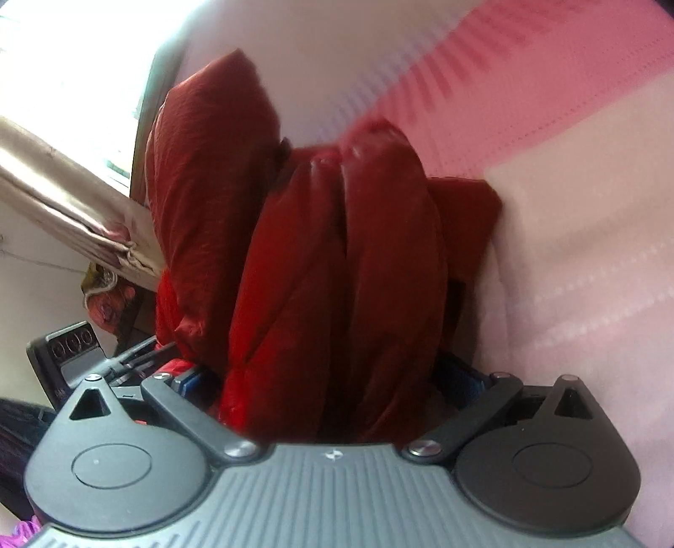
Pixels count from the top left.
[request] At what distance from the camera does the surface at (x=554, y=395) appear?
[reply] 7.3 centimeters
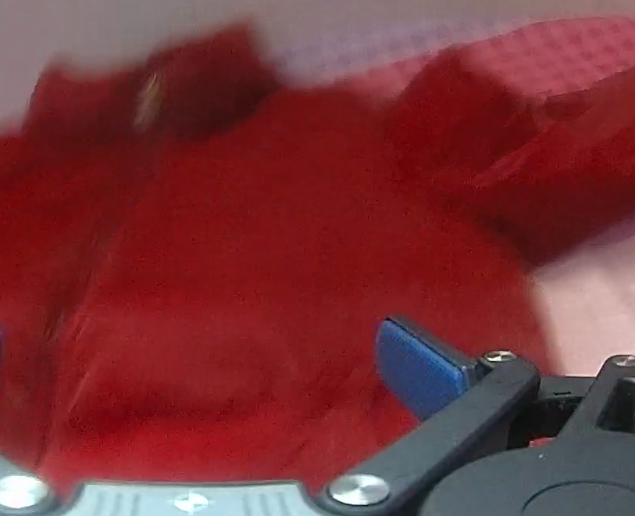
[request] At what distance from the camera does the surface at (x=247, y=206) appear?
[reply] 36.2 centimeters
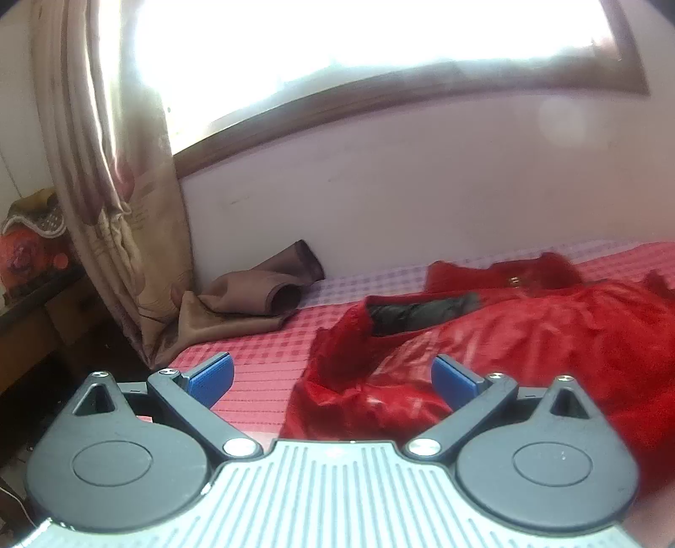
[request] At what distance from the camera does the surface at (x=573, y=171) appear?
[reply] 43.6 centimeters
